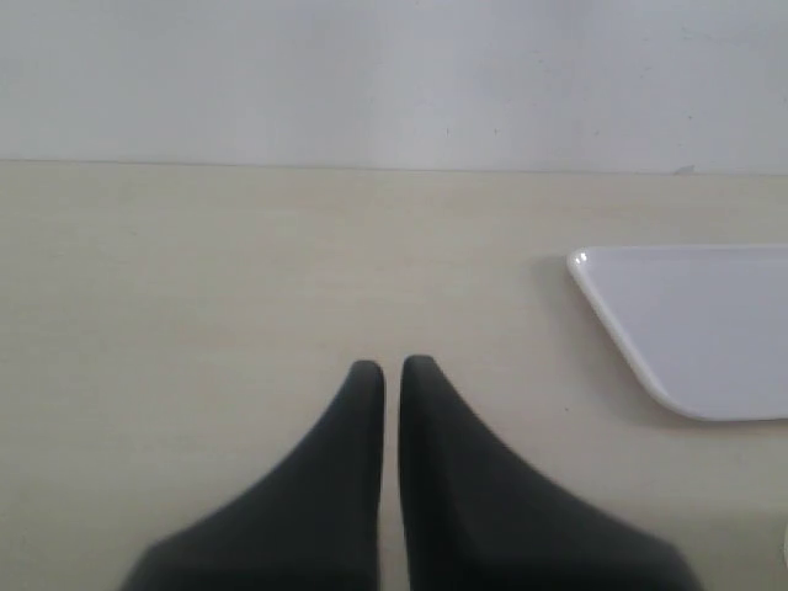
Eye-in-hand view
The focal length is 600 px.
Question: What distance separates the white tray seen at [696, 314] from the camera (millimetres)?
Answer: 453 mm

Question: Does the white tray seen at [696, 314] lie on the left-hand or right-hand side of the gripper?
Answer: Right

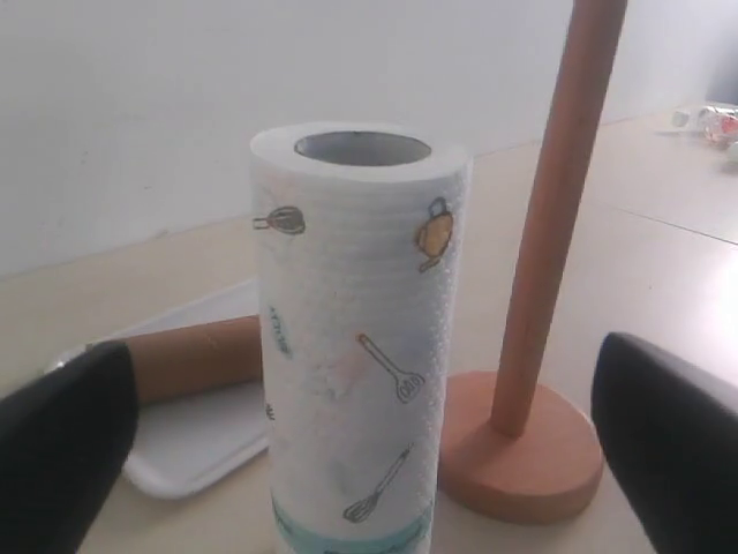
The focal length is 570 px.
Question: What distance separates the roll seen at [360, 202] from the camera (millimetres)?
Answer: 177 mm

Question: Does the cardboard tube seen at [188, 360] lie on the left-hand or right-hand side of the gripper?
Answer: Left

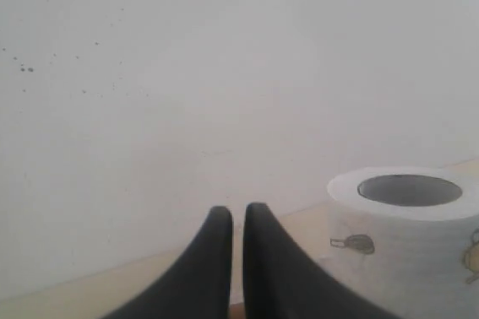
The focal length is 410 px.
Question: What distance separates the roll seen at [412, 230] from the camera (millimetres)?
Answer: 186 mm

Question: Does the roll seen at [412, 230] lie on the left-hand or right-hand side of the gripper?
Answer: Right

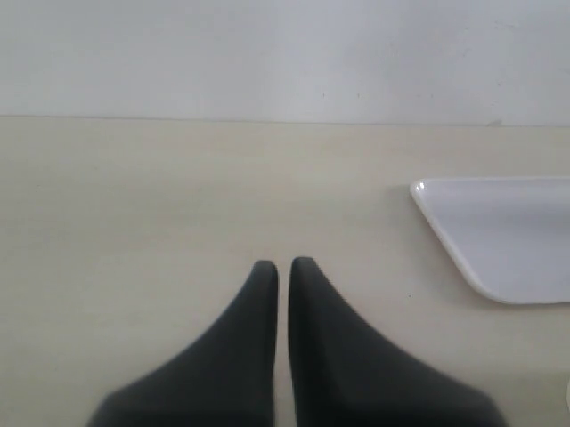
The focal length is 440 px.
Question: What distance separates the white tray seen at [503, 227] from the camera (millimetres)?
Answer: 454 mm

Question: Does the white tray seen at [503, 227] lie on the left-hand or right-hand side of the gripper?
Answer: Right

